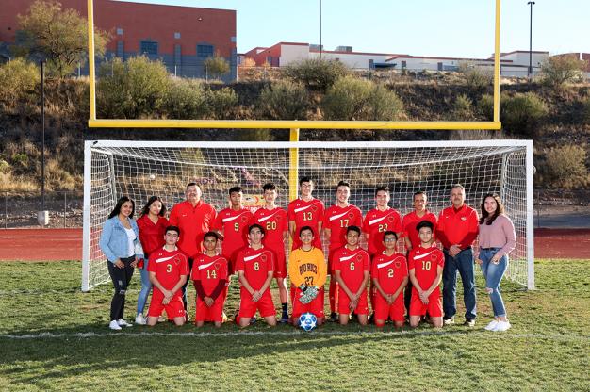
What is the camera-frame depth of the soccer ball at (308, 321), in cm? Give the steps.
Opposite edges: (298, 321), (317, 321)
True size across the line of sight ≈ 17.7 cm
Apparent size = 317 − 298 = 19 px
Focal length ≈ 620 px
Distance = focal length × true size / apparent size = 620 × 17.7 / 19 = 577.6 cm
